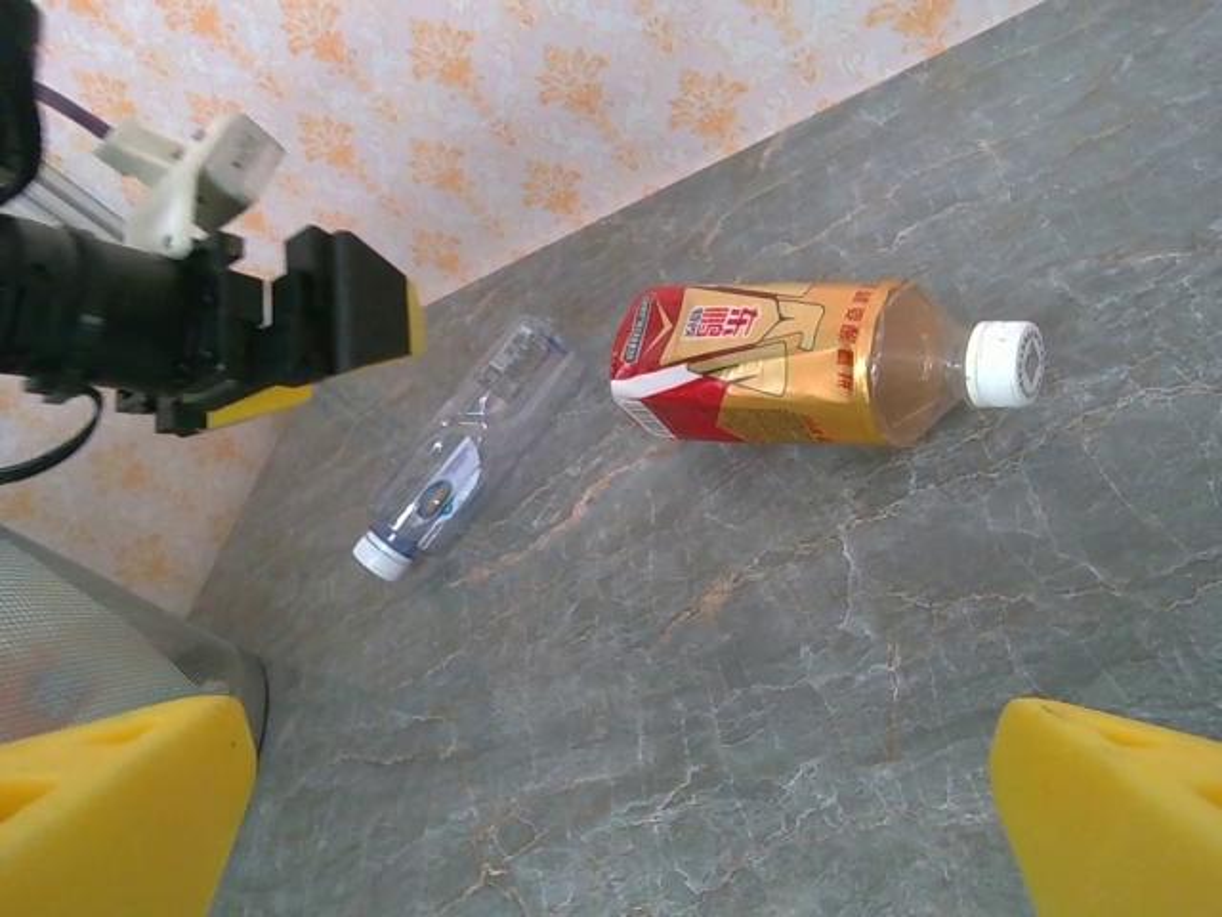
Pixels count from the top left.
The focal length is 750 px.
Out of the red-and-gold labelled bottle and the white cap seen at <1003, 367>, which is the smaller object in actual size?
the white cap
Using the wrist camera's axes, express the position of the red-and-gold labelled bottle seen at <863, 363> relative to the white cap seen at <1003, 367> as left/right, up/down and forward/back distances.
left: 4.1 centimeters; up: 0.3 centimeters; forward: 1.8 centimeters
